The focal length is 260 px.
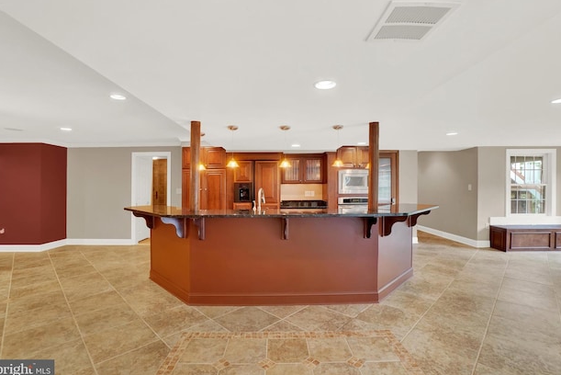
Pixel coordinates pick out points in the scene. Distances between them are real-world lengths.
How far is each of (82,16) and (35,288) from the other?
12.7ft

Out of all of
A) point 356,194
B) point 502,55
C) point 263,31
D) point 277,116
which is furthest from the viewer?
point 356,194

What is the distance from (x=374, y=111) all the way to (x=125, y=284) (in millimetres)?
3970

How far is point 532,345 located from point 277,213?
2.52m

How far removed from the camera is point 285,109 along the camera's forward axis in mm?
2977

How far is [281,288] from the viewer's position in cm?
304

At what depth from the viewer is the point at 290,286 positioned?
3.04m

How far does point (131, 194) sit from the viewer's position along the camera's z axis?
5.98 m

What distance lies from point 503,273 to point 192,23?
5.25 metres

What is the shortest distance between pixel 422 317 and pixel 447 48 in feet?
8.18

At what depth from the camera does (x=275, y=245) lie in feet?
9.93

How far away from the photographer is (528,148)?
5776 mm

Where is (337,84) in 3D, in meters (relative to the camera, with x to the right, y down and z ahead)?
(0.49, -0.88, 2.21)

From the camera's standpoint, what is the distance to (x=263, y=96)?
101 inches

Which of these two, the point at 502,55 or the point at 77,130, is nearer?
the point at 502,55

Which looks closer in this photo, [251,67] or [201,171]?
[251,67]

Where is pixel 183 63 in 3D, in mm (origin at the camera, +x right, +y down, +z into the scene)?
(-683, -870, 1841)

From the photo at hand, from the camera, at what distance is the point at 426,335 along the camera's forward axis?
7.74 ft

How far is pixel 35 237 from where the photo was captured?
17.9 feet

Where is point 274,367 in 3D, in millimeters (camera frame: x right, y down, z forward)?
(-39, 1329, 1959)

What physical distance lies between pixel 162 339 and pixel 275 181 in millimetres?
4088

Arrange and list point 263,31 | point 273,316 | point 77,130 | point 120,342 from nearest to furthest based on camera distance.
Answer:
point 263,31, point 120,342, point 273,316, point 77,130

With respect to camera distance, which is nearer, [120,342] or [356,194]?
[120,342]
